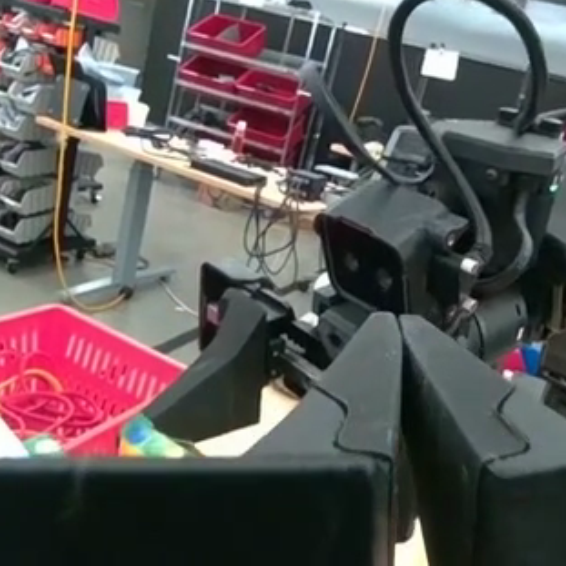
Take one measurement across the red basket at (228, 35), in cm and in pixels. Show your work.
Physical size ≈ 65.6 cm
Edges: (195, 25), (265, 43)
Size in pixels = √((265 - 195)² + (43 - 25)²) = 72 px
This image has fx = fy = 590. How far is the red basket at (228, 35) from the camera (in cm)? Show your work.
Depth = focal length · physical size / size in pixels = 590 · 65.6 / 72 = 537.6 cm
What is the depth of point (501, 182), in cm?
26.8
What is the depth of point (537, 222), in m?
0.284
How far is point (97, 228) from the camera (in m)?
3.453
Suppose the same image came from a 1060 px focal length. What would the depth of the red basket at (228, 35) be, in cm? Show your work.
Depth = focal length · physical size / size in pixels = 1060 · 65.6 / 72 = 965.8 cm
